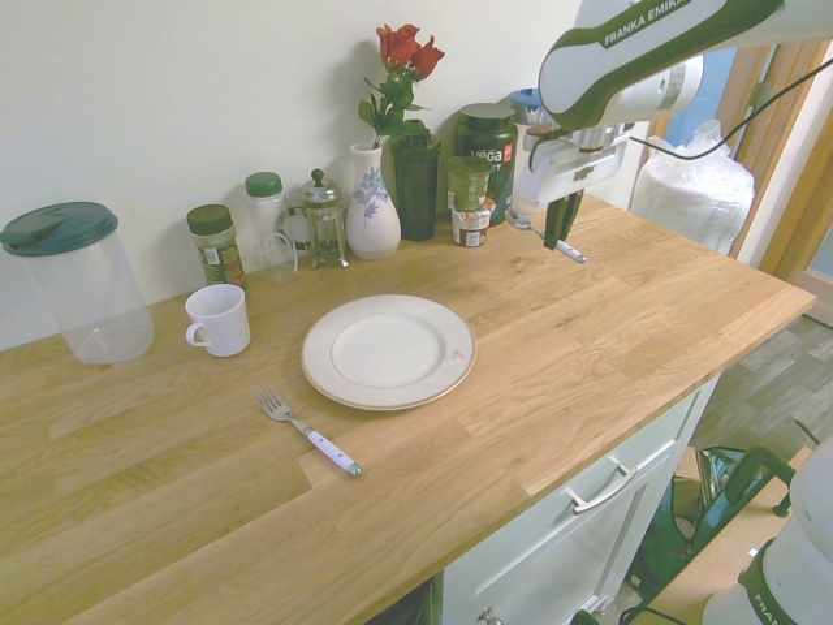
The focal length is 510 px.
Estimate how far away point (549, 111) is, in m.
0.565
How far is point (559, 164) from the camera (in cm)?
68.9
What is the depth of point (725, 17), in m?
0.394
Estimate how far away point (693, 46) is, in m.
0.422
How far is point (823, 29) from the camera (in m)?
0.381
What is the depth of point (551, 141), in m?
0.672
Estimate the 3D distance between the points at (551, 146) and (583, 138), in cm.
4.3
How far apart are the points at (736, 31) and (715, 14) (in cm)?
2.1
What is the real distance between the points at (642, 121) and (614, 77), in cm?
12.0
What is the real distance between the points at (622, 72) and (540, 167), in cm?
19.7
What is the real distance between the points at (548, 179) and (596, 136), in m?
0.080
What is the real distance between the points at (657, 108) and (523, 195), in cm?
19.4
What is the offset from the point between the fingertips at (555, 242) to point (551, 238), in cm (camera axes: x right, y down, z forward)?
-1.0, -0.4, -1.3
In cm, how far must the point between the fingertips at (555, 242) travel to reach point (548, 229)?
3.0
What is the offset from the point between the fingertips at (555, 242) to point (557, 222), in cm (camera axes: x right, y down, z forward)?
-0.8, -2.6, -4.4
